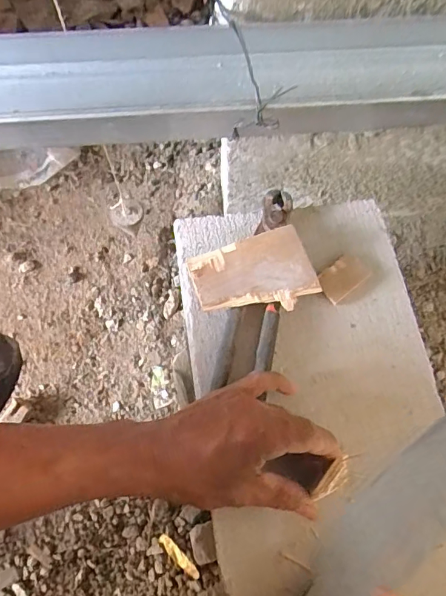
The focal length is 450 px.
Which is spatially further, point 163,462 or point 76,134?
point 76,134

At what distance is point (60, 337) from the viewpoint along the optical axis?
1.982 feet

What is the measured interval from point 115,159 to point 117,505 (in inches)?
19.79

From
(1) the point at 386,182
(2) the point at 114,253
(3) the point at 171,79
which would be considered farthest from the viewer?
(2) the point at 114,253

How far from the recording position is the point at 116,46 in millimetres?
336

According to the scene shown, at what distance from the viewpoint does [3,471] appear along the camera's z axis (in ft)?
0.84

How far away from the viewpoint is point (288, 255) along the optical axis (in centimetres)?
38.1

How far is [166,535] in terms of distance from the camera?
1.712ft

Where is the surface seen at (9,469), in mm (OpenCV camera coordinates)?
(-122, 98, 259)

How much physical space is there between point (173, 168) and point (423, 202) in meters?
0.36

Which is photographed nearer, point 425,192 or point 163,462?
point 163,462

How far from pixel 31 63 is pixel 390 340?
0.36 m

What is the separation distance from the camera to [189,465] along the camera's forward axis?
280 millimetres

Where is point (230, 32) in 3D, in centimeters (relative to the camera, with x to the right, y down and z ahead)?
(0.6, -19.7, 33.4)

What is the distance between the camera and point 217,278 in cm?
37.6

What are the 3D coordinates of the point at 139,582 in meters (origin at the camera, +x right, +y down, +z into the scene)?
(-0.095, 0.326, 0.515)

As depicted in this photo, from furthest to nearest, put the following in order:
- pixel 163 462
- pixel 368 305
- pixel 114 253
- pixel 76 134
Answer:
pixel 114 253 → pixel 368 305 → pixel 76 134 → pixel 163 462

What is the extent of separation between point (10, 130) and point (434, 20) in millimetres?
323

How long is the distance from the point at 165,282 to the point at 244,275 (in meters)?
0.27

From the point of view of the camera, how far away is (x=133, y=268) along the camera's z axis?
63.0cm

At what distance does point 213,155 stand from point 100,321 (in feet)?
0.95

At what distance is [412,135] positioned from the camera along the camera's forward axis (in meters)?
0.49

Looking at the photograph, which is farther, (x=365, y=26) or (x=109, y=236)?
(x=109, y=236)
